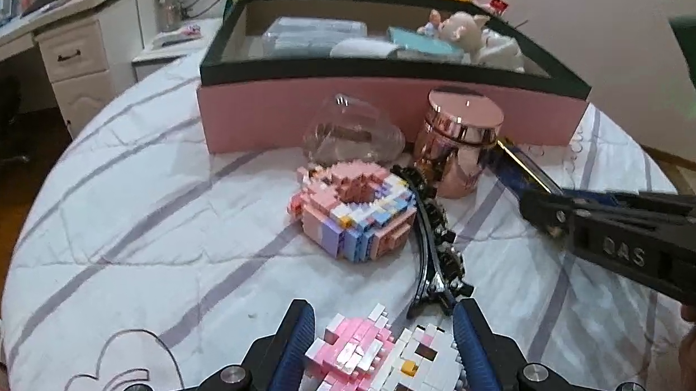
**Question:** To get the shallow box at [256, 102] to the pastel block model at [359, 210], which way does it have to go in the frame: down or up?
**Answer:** down

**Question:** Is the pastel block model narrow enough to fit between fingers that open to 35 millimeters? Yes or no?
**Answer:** no

